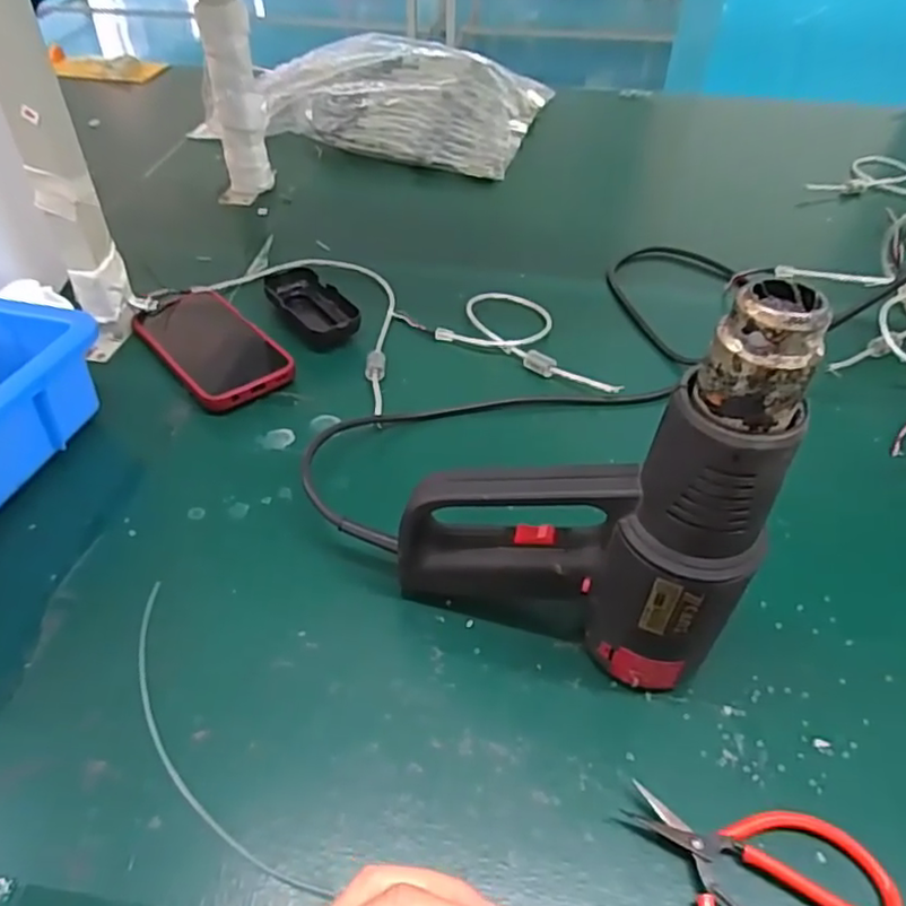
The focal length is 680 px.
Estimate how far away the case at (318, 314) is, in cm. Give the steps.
Opposite edges: (273, 273), (344, 343)
Real size ≈ 9.3 cm
Apparent size = √((344 - 273)² + (343 - 273)²) = 100 px
Depth = focal length · real size / apparent size = 680 · 9.3 / 100 = 63.2 cm
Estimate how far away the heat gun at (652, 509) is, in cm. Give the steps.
Opposite edges: (789, 280), (624, 686)
Real size ≈ 21.6 cm
Apparent size = √((789 - 624)² + (686 - 280)²) = 438 px
Depth = focal length · real size / apparent size = 680 · 21.6 / 438 = 33.5 cm
